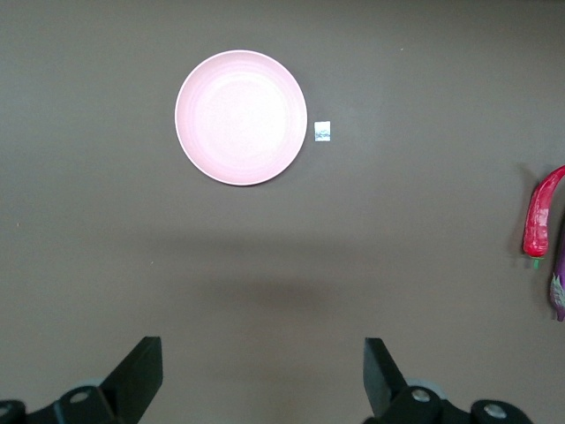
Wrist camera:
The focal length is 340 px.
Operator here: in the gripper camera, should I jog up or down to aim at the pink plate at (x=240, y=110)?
up
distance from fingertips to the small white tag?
16.9 inches
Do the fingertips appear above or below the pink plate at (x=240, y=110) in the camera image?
below
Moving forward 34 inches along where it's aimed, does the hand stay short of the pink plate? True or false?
false
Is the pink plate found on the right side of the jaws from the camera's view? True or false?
false
